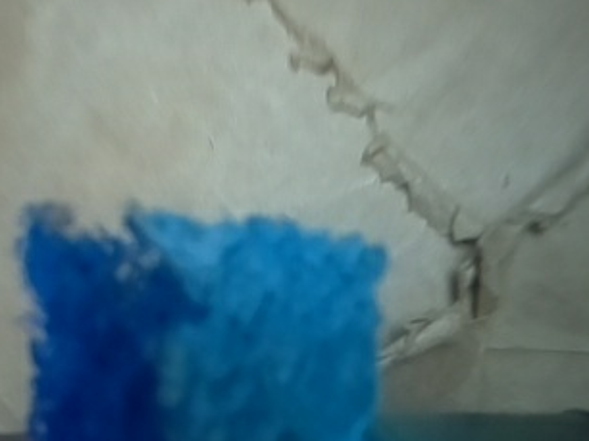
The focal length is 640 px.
For this image, determine the depth of the spot at pixel column 410, row 199. -> 11.8 centimeters
Distance between the spot at pixel column 410, row 199 and the spot at pixel column 293, row 172 please -> 2.1 centimeters
How far back from the lens is the spot at pixel column 324, row 104? -> 11.9 centimeters
Work out how far the spot at pixel column 447, row 376 is from the camera's viewpoint. -> 11.7 centimeters
Let me know the depth of the spot at pixel column 29, row 185. -> 11.9 centimeters
Give the depth of the spot at pixel column 514, row 207 relative to the camera. -> 11.9 centimeters
